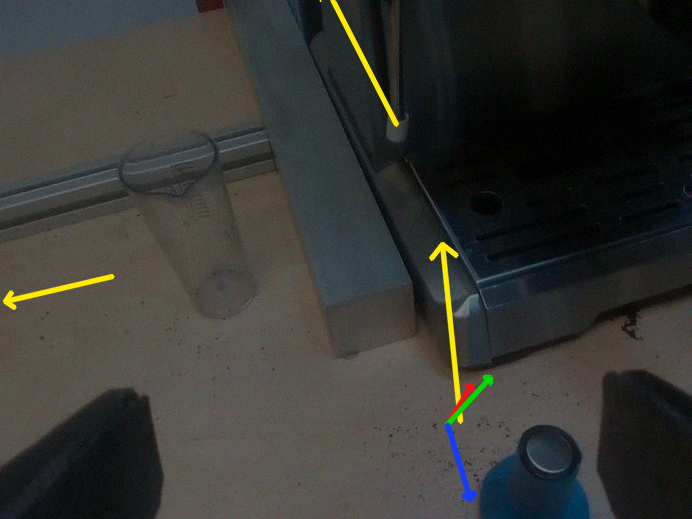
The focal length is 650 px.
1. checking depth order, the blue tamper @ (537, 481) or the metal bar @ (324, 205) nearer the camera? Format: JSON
{"estimate": "blue tamper"}
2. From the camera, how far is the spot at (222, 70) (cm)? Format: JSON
{"estimate_cm": 61.0}
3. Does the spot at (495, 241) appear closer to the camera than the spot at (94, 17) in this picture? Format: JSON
{"estimate": true}
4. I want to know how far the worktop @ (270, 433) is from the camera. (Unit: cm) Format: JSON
{"estimate_cm": 36.7}
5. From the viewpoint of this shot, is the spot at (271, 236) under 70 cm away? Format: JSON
{"estimate": true}
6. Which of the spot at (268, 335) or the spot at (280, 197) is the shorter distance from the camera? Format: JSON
{"estimate": "spot at (268, 335)"}
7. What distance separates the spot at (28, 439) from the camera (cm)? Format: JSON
{"estimate_cm": 38.0}
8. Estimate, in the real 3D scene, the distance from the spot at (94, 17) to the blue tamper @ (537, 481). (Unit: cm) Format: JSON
{"estimate_cm": 64.9}
